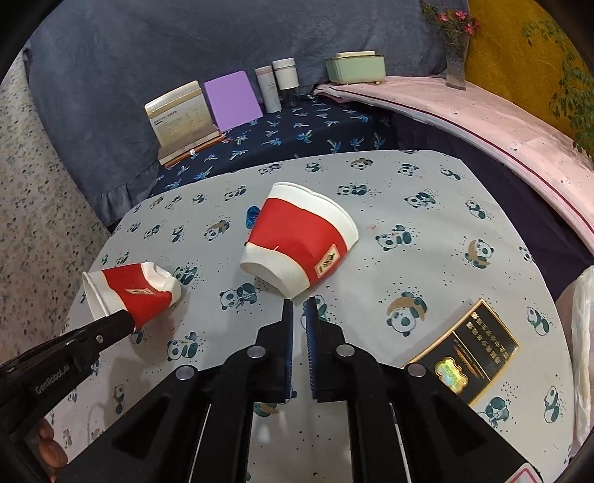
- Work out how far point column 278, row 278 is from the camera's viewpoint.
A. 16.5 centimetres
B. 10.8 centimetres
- A. 16.5 centimetres
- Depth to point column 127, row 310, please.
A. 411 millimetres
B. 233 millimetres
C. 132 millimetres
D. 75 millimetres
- C. 132 millimetres
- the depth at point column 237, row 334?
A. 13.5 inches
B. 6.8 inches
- B. 6.8 inches
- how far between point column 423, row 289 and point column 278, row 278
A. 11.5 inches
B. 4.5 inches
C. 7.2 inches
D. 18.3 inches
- B. 4.5 inches
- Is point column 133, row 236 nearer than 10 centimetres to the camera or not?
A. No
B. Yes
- A. No
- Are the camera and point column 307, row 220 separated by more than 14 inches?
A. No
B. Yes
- A. No
